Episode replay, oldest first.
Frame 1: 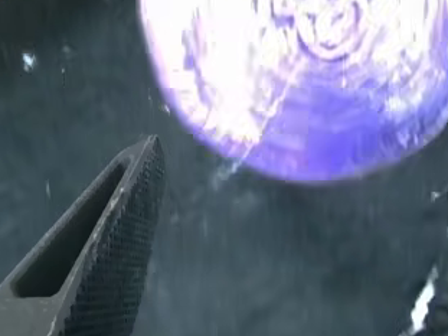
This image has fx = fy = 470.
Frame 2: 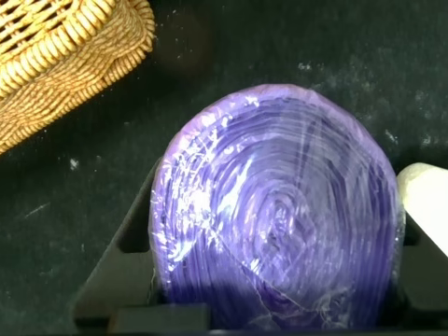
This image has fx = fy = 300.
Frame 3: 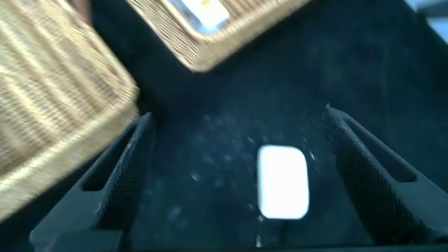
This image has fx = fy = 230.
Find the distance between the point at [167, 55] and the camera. 30.6 cm
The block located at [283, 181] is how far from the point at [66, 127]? 25.3 cm
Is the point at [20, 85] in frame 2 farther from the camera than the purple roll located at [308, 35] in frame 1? yes
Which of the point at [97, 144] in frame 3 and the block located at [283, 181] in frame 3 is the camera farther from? the block located at [283, 181] in frame 3
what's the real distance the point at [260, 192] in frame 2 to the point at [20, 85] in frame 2 9.8 cm
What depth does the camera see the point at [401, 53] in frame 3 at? 45.5 cm
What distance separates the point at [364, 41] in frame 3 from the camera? 43.4 cm
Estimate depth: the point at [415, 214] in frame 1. 19.8 cm
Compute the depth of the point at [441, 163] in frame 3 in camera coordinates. 38.7 cm
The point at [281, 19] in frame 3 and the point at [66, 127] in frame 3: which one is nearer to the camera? the point at [66, 127] in frame 3
